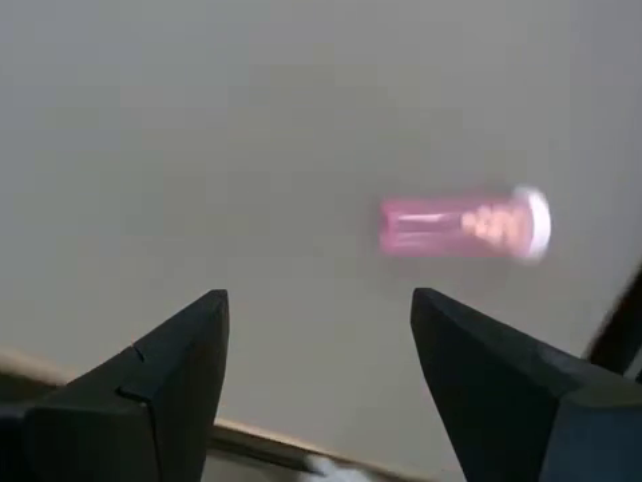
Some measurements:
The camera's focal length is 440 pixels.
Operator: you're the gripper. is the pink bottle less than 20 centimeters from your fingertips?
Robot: Yes.
